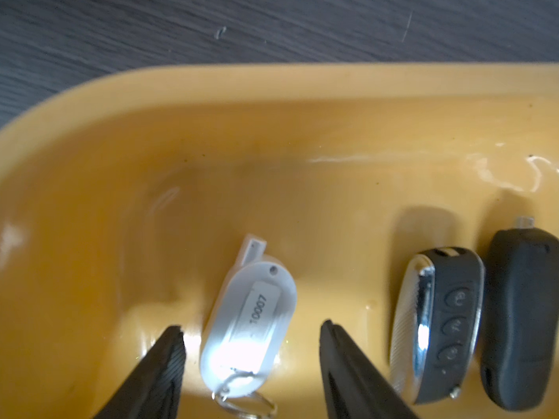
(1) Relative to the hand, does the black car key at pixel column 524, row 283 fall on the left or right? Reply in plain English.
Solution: With respect to the fingers, the black car key at pixel column 524, row 283 is located on the right.
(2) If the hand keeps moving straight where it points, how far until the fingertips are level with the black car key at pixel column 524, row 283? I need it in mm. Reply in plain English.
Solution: In the gripper's forward direction, the gap from the tips to the black car key at pixel column 524, row 283 measures 16 millimeters.
